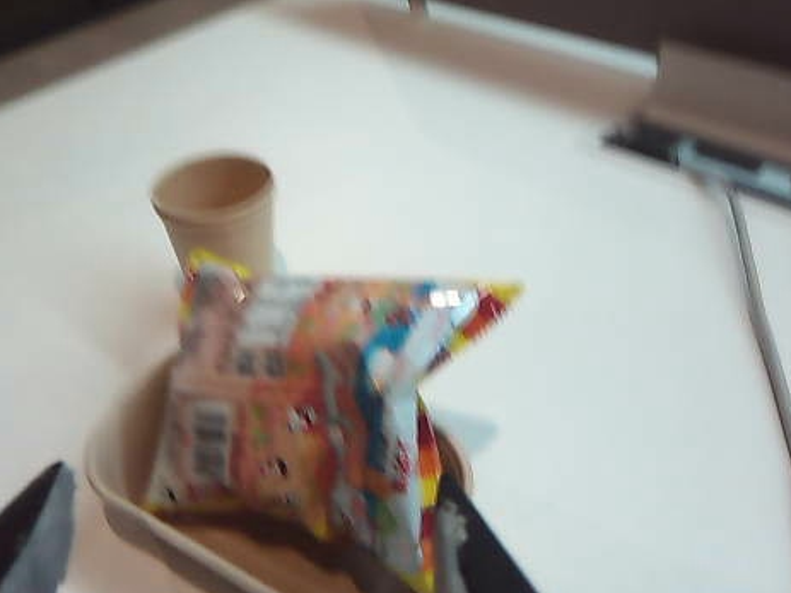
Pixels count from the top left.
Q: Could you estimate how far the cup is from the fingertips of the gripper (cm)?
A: roughly 42.6 centimetres
